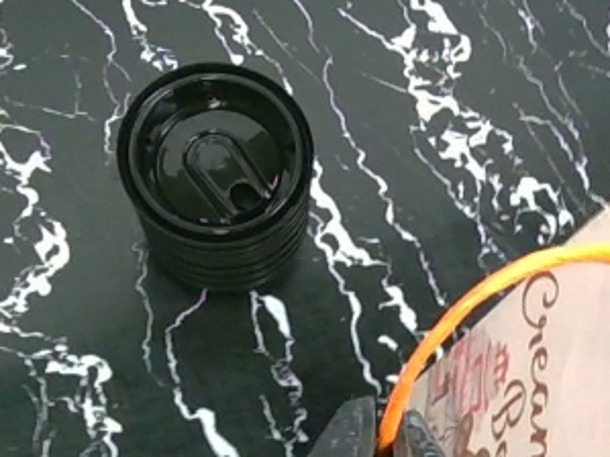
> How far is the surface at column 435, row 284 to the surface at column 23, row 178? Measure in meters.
0.238 meters or so.
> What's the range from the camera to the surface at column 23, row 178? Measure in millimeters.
Estimated at 463 millimeters.
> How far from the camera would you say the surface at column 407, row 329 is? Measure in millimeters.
Roughly 453 millimeters.
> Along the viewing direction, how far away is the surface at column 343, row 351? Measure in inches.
Looks like 17.4 inches.
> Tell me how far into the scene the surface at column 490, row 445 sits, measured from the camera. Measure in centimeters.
It's about 26.6 centimeters away.
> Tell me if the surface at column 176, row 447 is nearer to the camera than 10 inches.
nope
